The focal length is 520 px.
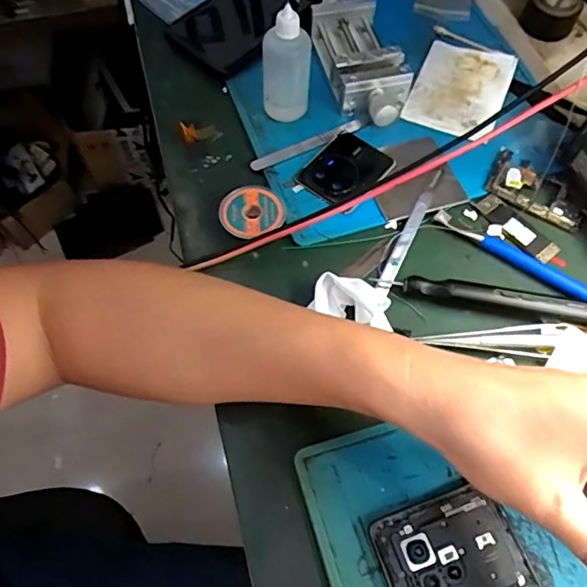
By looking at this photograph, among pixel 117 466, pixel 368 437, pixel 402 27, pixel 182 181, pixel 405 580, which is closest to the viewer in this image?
pixel 405 580

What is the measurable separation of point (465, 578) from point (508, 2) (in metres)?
0.459

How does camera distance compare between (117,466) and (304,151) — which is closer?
(304,151)

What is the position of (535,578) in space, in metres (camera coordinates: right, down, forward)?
(0.125, 0.147, 0.261)

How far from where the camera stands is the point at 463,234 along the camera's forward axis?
14.31 inches

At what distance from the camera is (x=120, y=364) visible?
0.287m

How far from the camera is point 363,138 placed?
414 mm

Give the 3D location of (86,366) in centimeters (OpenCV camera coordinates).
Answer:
(-11.8, 4.2, 29.7)

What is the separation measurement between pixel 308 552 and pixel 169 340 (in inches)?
5.33

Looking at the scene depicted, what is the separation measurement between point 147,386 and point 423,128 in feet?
0.950

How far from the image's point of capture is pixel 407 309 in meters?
0.349

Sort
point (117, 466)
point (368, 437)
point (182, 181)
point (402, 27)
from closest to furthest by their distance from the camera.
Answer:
point (368, 437) → point (182, 181) → point (402, 27) → point (117, 466)

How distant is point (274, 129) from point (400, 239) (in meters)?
0.134

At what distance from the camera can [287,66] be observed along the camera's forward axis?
14.88 inches

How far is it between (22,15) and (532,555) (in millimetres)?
972

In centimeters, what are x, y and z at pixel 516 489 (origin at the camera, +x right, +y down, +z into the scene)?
(9.4, 8.3, 21.5)

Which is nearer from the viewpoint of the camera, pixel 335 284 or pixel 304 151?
pixel 335 284

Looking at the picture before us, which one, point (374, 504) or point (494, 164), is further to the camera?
point (494, 164)

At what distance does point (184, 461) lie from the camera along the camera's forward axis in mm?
1013

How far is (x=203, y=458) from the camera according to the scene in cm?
101.5

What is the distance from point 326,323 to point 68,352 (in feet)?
0.492

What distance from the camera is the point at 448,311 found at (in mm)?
339

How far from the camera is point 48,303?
0.293 metres
